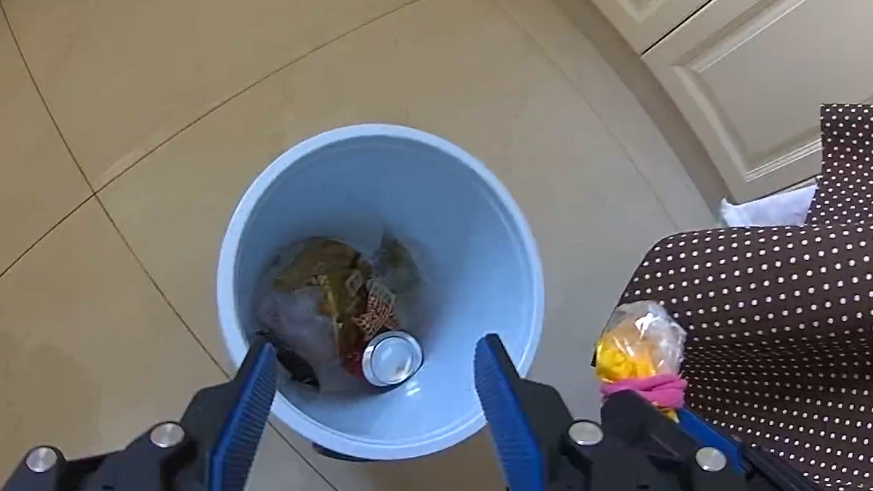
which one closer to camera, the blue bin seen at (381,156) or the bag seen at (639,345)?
the bag
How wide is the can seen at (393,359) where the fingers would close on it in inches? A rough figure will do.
3 in
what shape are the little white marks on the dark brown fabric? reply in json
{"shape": "round"}
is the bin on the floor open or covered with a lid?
it's open, with no lid on it.
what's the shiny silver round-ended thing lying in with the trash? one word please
can
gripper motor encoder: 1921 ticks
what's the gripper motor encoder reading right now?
1921 ticks
